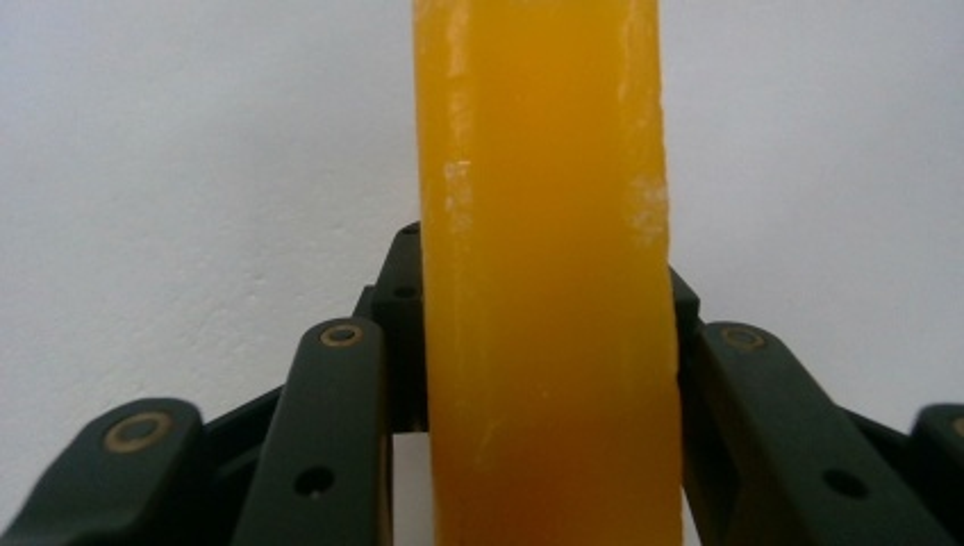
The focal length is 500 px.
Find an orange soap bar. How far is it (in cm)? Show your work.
Pixel: (551, 331)
Edge pixels: (426, 276), (667, 266)
Apparent size = √((667 - 426)² + (276 - 266)²) = 241 px
Real size ≈ 3.6 cm
Distance = focal length × real size / apparent size = 500 × 3.6 / 241 = 7.5 cm
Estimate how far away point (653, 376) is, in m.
0.07
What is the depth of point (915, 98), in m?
0.13
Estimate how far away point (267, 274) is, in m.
0.12
